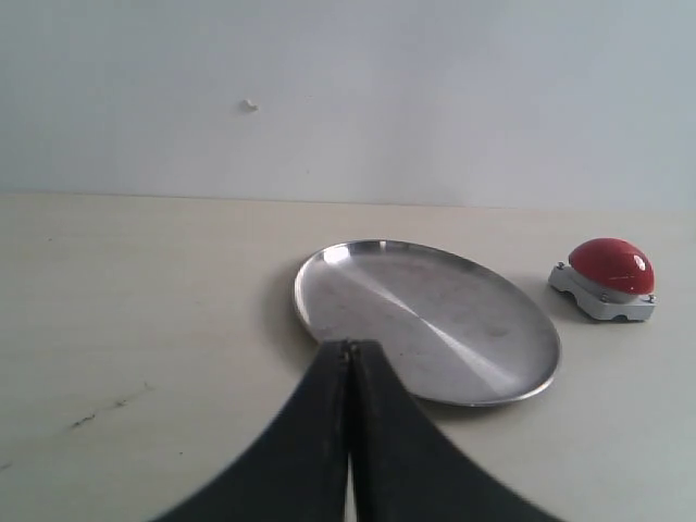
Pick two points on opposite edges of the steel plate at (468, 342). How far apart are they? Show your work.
True span ≈ 26.0 cm
Edges: (308, 260), (550, 381)
Span in pixels = sqrt((550 - 308)^2 + (381 - 260)^2) = 271 px
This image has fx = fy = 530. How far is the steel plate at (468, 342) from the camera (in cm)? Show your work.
Depth = focal length * true span / span in pixels = 530 * 26.0 / 271 = 50.8 cm
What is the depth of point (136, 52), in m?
0.58
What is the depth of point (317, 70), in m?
0.65
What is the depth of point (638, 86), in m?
0.81
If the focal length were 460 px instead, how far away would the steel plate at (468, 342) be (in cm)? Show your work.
Depth = focal length * true span / span in pixels = 460 * 26.0 / 271 = 44.1 cm
